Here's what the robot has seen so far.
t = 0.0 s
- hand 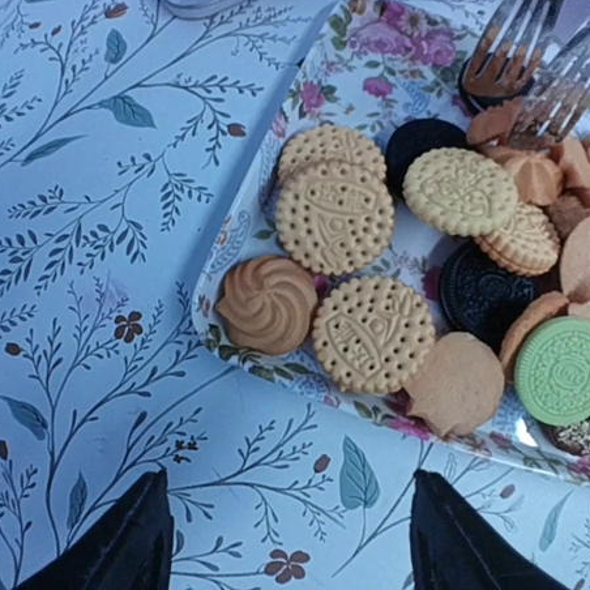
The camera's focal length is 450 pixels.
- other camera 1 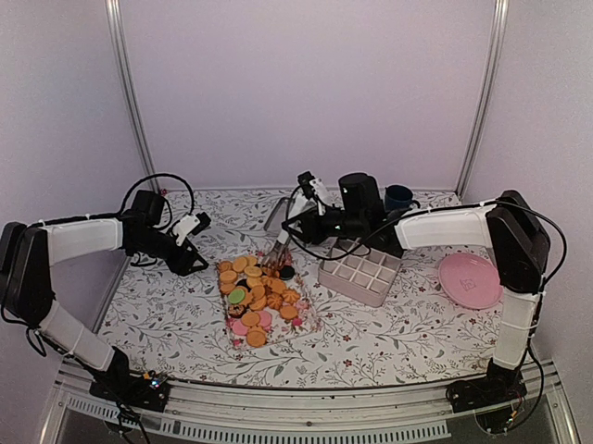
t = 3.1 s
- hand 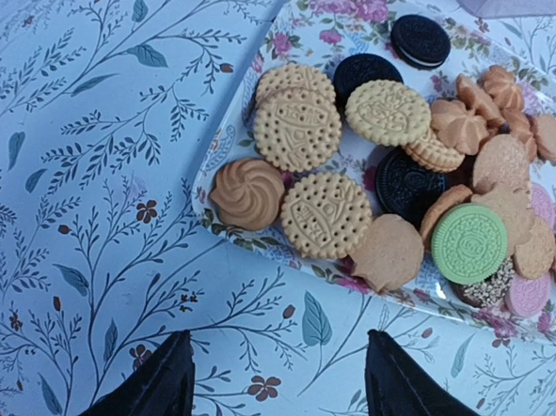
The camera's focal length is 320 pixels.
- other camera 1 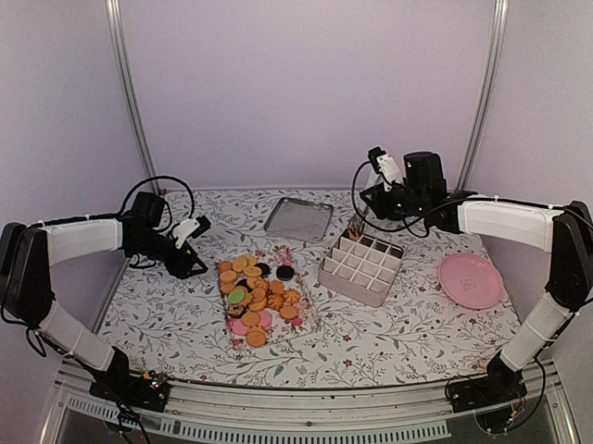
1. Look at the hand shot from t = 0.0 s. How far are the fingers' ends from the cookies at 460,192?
Approx. 5.2 in.
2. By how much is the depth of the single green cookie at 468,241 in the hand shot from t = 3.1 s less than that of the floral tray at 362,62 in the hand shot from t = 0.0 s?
2.8 in.
